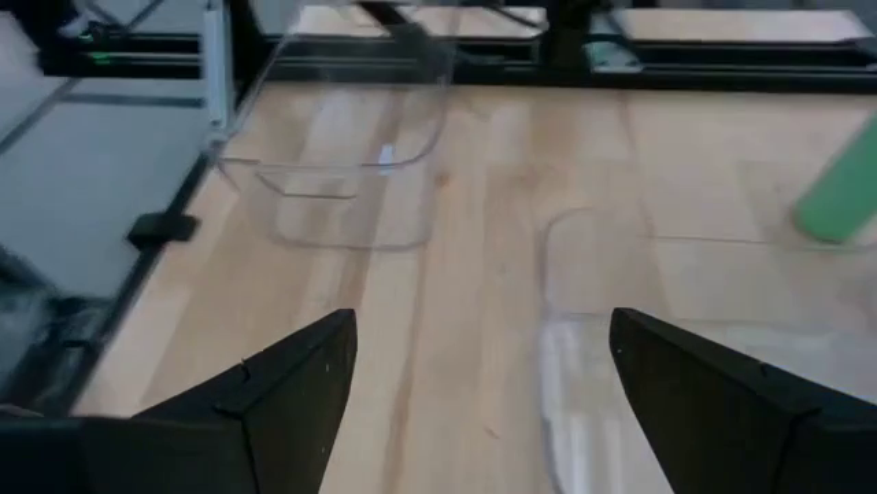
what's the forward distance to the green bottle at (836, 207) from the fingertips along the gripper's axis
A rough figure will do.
~242 millimetres.
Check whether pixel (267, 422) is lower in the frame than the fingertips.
Yes.
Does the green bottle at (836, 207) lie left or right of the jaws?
Right.
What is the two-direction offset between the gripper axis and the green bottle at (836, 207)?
303 millimetres to the right / 36 millimetres down.
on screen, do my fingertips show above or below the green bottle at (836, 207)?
Below.
